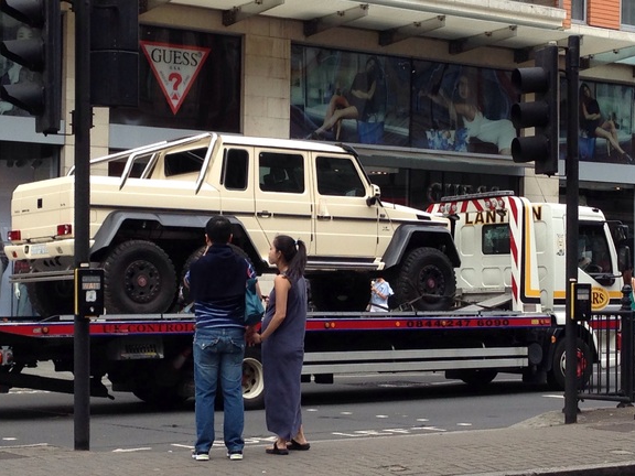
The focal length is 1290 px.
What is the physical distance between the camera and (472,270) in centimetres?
1871

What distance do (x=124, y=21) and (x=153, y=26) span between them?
1486 cm

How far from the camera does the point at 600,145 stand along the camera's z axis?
102ft

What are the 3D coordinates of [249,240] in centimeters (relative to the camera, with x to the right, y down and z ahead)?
(-80, 3, 1520)

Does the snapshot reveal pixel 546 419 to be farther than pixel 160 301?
No

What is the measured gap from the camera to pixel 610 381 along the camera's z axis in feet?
43.2

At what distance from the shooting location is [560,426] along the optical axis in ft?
38.6

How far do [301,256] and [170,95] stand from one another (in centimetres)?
1475

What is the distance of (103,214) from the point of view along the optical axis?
14304 mm

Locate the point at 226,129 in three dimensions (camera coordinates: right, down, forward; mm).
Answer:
(-1767, -2110, 25174)

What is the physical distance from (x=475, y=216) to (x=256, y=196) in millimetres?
4404

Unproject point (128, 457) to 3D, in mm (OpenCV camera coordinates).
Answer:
(-1392, 1619, 9545)

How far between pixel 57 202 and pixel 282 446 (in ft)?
18.1

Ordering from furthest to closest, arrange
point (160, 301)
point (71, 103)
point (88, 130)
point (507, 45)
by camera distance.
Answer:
1. point (507, 45)
2. point (71, 103)
3. point (160, 301)
4. point (88, 130)

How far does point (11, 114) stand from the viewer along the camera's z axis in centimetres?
2271

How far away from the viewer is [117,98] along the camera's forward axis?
967 centimetres

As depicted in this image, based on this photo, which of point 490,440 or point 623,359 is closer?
point 490,440

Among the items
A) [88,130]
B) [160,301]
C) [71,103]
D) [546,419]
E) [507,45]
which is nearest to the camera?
[88,130]

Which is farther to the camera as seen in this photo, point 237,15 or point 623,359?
point 237,15

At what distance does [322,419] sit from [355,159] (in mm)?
3711

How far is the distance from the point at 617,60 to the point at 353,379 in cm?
1332

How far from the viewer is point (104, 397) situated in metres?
14.6

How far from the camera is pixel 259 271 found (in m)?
15.4
